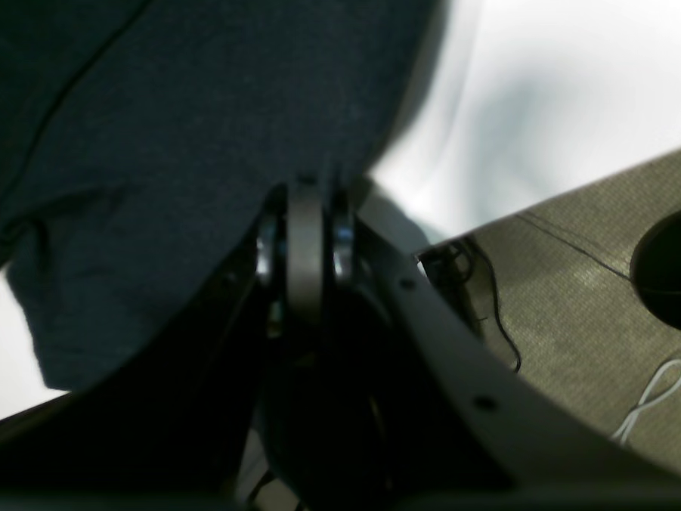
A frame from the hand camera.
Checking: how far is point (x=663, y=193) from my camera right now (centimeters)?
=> 69 centimeters
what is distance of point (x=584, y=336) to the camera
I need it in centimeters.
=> 79 centimeters
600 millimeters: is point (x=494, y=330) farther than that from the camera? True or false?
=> True
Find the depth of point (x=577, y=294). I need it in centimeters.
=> 78 centimeters
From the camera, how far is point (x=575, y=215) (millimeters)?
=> 744 millimeters
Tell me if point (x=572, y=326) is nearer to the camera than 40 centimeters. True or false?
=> False
